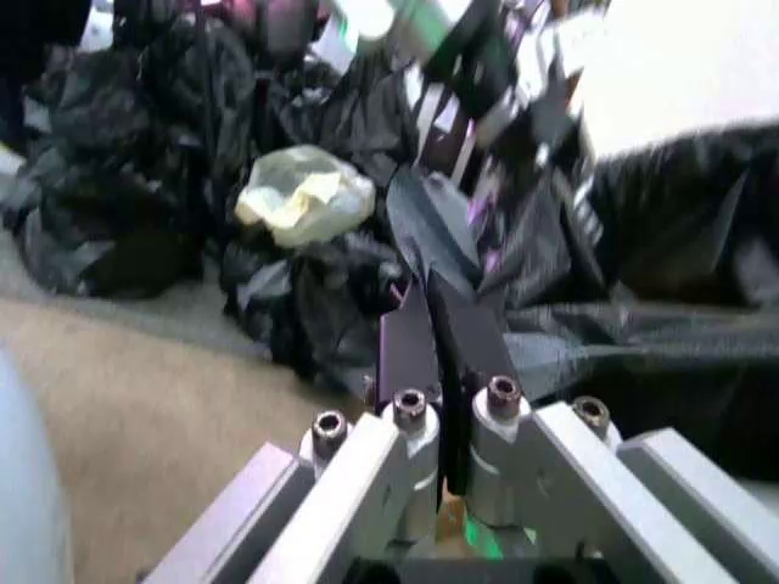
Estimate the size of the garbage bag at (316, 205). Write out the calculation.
True size ~ 22.9 cm
Edge pixels: (252, 172), (355, 226)
Size in pixels = sqrt((355 - 252)**2 + (226 - 172)**2) = 116 px
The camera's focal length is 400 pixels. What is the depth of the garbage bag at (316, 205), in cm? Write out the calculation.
Depth = focal length * true size / size in pixels = 400 * 22.9 / 116 = 79.0 cm
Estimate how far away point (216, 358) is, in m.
0.678
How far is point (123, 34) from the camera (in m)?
0.741
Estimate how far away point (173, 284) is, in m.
0.775
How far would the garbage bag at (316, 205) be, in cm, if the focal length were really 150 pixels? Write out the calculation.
Depth = focal length * true size / size in pixels = 150 * 22.9 / 116 = 29.6 cm
